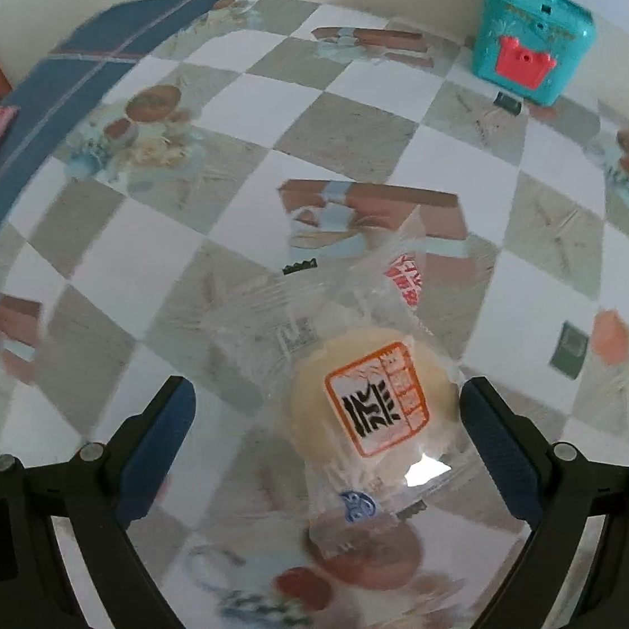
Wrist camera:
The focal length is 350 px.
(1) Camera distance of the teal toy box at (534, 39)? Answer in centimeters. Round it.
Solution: 15 centimeters
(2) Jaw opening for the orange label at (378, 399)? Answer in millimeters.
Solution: 25 millimeters
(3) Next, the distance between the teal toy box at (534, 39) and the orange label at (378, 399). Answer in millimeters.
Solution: 235 millimeters
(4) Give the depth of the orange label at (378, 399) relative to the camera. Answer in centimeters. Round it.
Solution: 9 centimeters
